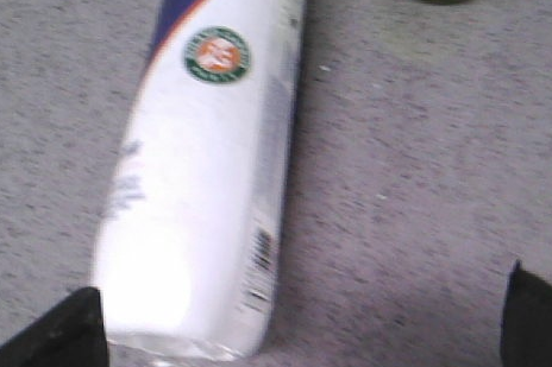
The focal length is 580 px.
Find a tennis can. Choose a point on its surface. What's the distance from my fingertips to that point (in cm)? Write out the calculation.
Where the fingertips would meet: pixel (308, 322), depth ≈ 11.7 cm
Tennis can: pixel (190, 228), depth ≈ 22.2 cm
Forward = object depth - fingertip depth = 22.2 - 11.7 = 10.5 cm
Right of the fingertips ≈ -4.2 cm
Down from the fingertips ≈ -0.7 cm
Distance = √(forward² + right² + down²) = √(10.5² + (-4.2)² + (-0.7)²) = 11.3 cm
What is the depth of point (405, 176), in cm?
30.3
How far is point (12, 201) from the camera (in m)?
0.307
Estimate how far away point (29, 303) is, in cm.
28.1
